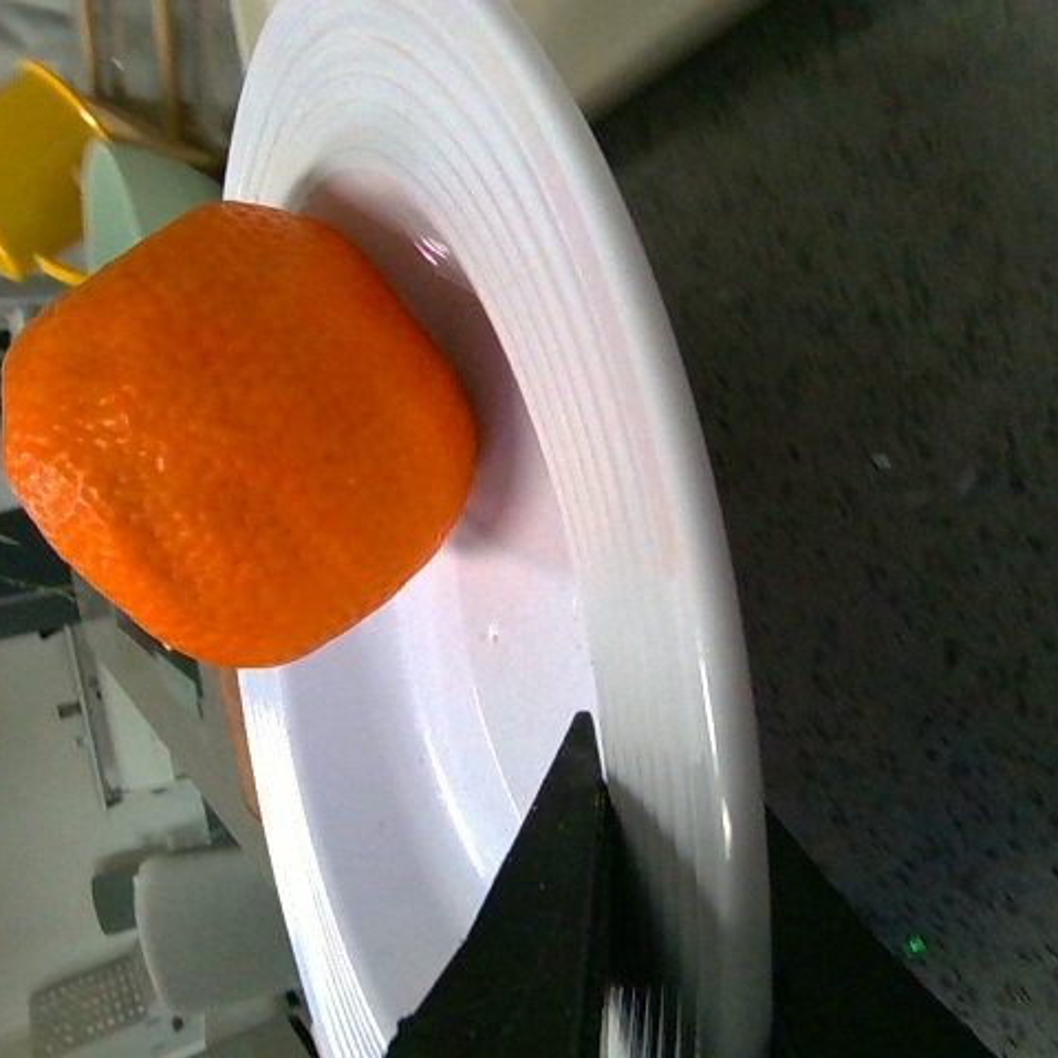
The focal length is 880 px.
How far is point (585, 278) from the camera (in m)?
0.07
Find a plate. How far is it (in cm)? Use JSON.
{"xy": [413, 122], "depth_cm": 10.7}
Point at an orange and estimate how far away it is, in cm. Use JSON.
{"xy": [241, 430], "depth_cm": 12.4}
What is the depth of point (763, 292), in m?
0.15
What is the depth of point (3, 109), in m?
0.38
